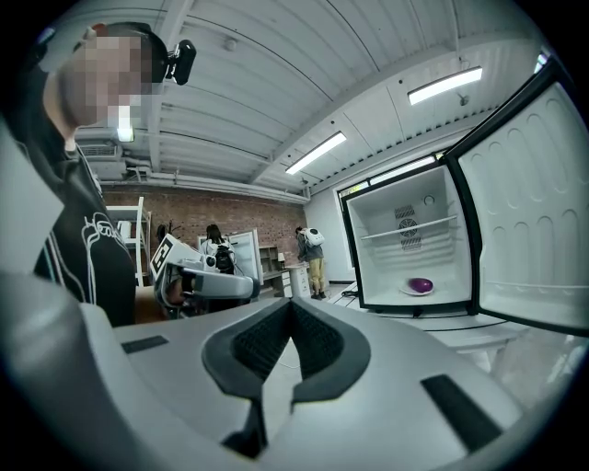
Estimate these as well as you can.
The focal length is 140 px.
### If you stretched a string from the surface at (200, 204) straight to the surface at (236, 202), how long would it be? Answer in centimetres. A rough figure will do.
About 77 centimetres apart.

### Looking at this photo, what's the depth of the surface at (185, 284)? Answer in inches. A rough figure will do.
About 6 inches.

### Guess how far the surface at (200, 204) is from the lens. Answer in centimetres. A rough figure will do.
Its depth is about 238 centimetres.

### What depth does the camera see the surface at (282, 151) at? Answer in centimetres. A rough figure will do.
The camera is 219 centimetres from the surface at (282, 151).

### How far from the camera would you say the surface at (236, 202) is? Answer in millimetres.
It's about 2922 millimetres away.

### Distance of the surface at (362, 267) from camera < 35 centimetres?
Nope.

